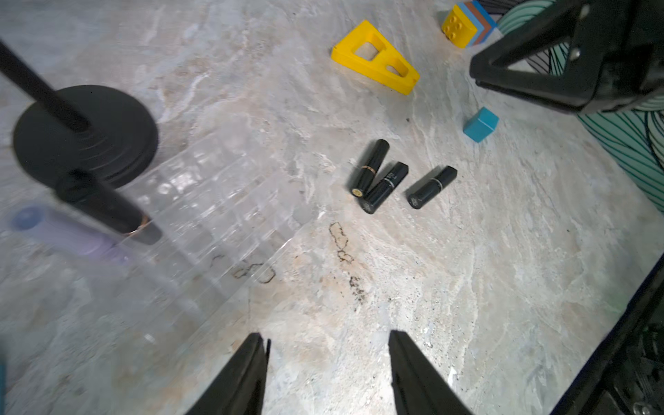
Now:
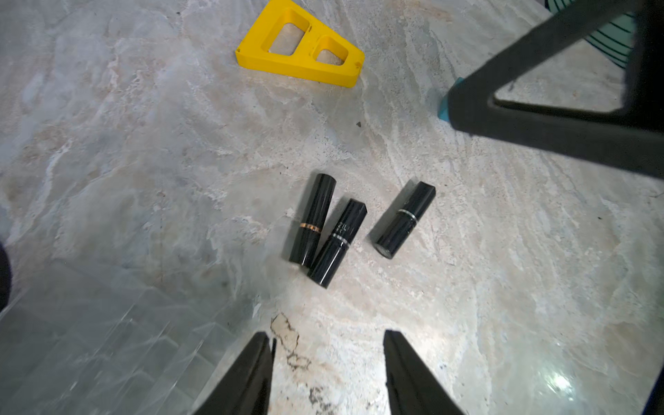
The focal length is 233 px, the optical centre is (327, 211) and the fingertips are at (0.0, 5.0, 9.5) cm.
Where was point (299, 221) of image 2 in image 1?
[358, 167]
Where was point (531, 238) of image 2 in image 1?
[517, 229]
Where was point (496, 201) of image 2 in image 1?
[496, 197]
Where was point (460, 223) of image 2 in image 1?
[469, 203]
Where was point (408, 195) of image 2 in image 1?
[437, 173]
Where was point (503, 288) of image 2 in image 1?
[493, 254]
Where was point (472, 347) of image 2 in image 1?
[467, 285]
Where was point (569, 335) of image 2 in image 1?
[536, 299]
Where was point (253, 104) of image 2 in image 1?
[337, 85]
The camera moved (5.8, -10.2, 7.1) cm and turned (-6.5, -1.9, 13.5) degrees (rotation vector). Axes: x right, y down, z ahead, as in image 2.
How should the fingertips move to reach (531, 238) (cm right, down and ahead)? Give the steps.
Same point in image 1: (517, 229)
Lens distortion: small
Without the rotation = (517, 229) rotated by (6.5, 1.9, -13.5) degrees = (528, 155)
Disparity in y = 155 - 238 = -83 px
Pixels from centre = 155 - 211 = -56 px
Depth = (focal length * move down - pixels from centre * move ahead) / disparity = (233 * (-10.2) - (-56) * 7.1) / (-83) = (-2376.6 - (-397.6)) / (-83) = -1979 / (-83) = 23.8 cm
Right of the camera ≈ 20.8 cm
Down from the camera ≈ 2.6 cm
Offset = (right, down, depth) - fingertips = (20.8, 2.6, 23.8) - (0.0, 5.0, 9.5) = (20.8, -2.4, 14.3) cm
Between the fingers? no
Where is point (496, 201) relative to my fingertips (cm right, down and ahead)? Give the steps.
Same point in image 1: (496, 197)
Lens distortion: small
Without the rotation = (496, 197) rotated by (6.5, 1.9, -13.5) degrees = (501, 127)
Disparity in y = 127 - 201 = -74 px
Pixels from centre = 127 - 211 = -84 px
Depth = (focal length * move down - pixels from centre * move ahead) / disparity = (233 * (-10.2) - (-84) * 7.1) / (-74) = (-2376.6 - (-596.4)) / (-74) = -1780.2 / (-74) = 24.1 cm
Right of the camera = (x - centre x) * depth / focal length = (496 - 327) * 24.1 / 233 = 17.5 cm
Down from the camera = (y - centre y) * depth / focal length = (201 - 211) * 24.1 / 233 = -1.0 cm
Offset = (right, down, depth) - fingertips = (17.5, -1.0, 24.1) - (0.0, 5.0, 9.5) = (17.5, -6.0, 14.6) cm
Between the fingers? no
